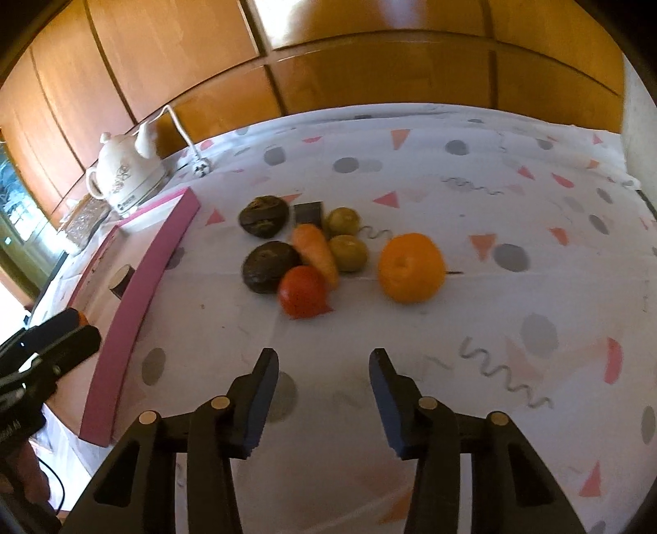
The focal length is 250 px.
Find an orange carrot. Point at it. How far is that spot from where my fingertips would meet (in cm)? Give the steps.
Where the fingertips would meet: pixel (325, 356), depth ≈ 12.9 cm
Orange carrot: pixel (308, 240), depth ≈ 16.2 cm
Ahead = object depth - fingertip depth = 16.2 - 12.9 = 3.3 cm
Right of the fingertips ≈ -1.0 cm
Down from the fingertips ≈ -6.7 cm
Total distance = √(ahead² + right² + down²) = √(3.3² + (-1.0)² + (-6.7)²) = 7.5 cm
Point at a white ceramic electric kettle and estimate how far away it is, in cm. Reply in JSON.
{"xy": [128, 173], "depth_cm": 34.3}
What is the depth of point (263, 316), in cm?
16.5
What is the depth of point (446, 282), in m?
0.15
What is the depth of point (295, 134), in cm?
35.3
